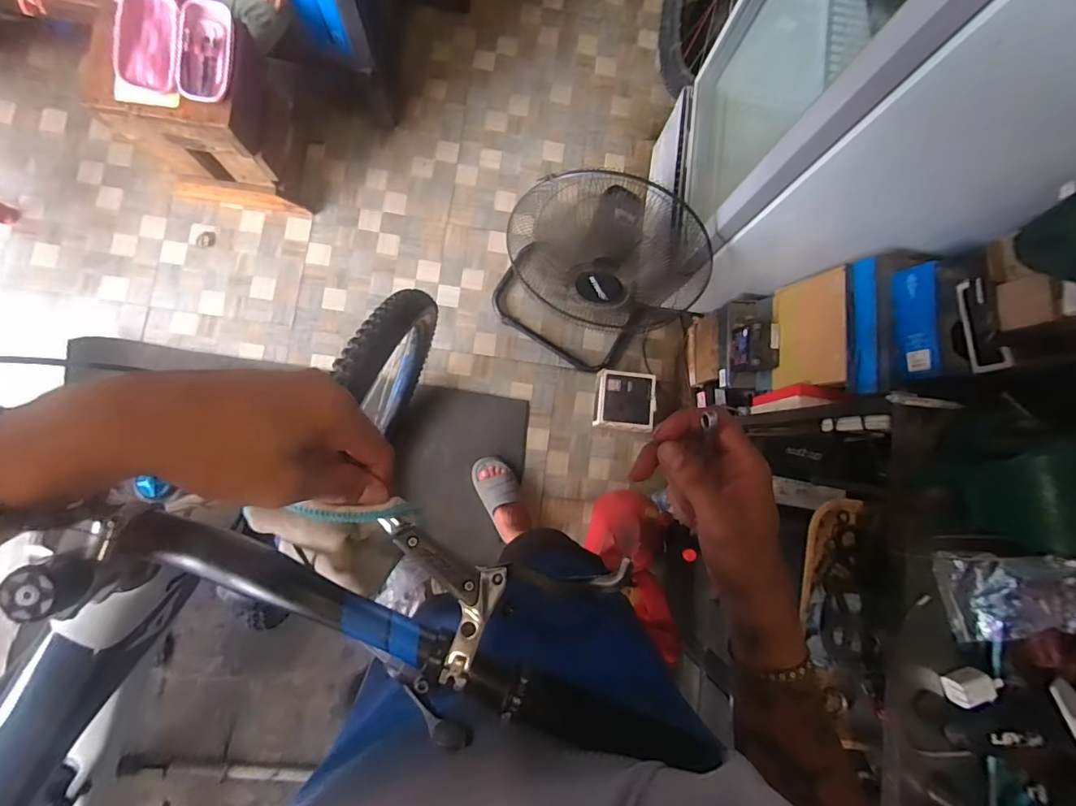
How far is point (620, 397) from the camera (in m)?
1.458
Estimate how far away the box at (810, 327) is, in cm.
111.3
